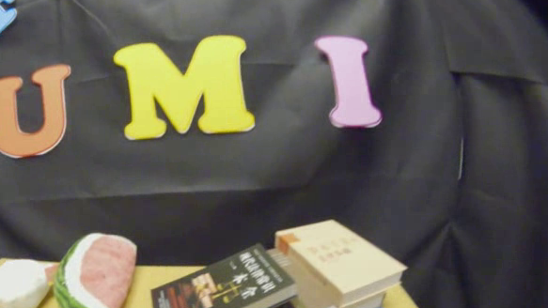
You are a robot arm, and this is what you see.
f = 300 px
Relative to the dark book at 221,295, pixel 13,216 is further back by 20.5 cm.
The distance from the dark book at 221,295 to the white plush at 18,283 is 43.7 cm.
Comparing pixel 72,84 with the white plush at 18,283, the nearer to the camera is the white plush at 18,283.
Of the pair pixel 275,41 and the watermelon-slice plush at 95,281, the one farther out is pixel 275,41.
